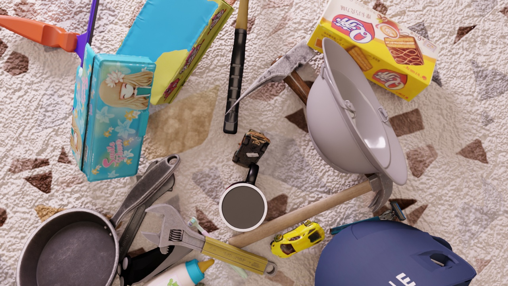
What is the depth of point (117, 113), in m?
0.597
